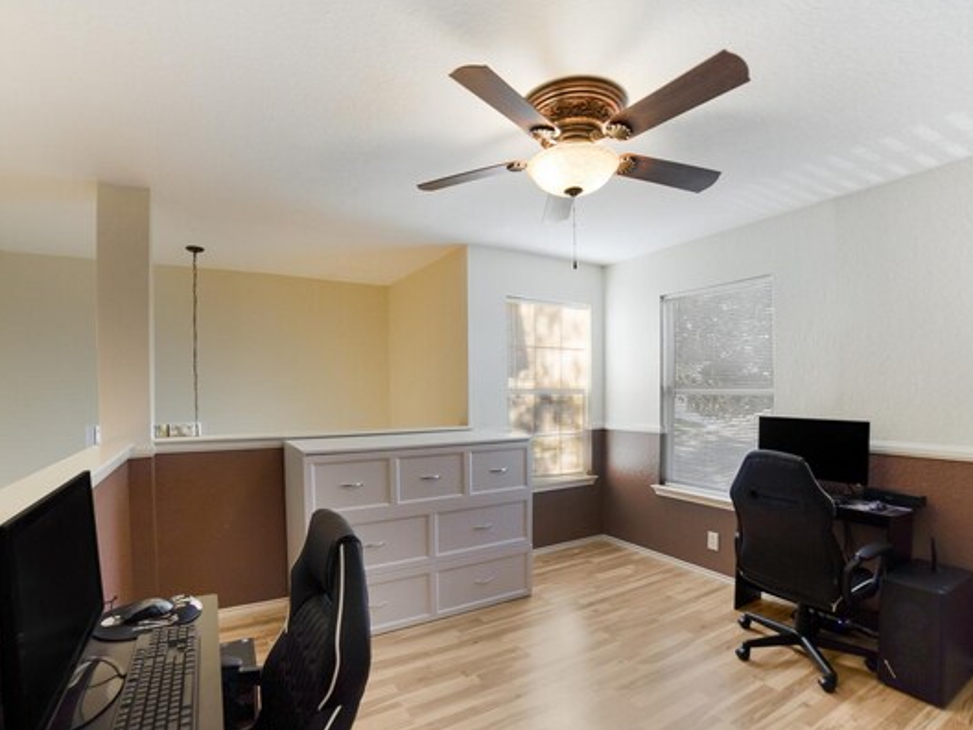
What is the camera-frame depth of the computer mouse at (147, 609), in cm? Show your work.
Opposite edges: (123, 616), (172, 606)
Physical size across the line of sight ≈ 14.3 cm
Apparent size = √((172 − 123)² + (616 − 606)²) = 50 px
Focal length ≈ 500 px
Depth = focal length × physical size / apparent size = 500 × 14.3 / 50 = 143.0 cm
